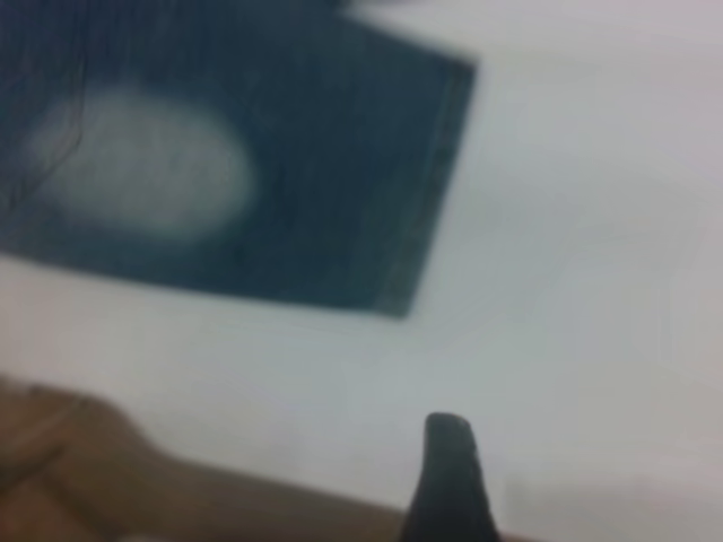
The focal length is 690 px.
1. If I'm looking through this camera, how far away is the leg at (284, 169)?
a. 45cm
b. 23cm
a
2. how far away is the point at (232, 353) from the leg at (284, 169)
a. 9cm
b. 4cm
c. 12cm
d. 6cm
c
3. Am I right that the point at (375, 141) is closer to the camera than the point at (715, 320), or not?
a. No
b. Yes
a
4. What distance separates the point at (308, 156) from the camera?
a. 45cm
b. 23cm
a
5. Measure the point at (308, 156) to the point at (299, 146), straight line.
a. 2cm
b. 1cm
b
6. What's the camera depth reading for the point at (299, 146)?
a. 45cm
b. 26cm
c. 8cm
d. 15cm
a
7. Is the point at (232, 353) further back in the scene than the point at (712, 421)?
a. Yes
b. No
a
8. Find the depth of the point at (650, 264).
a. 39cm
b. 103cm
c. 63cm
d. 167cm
a
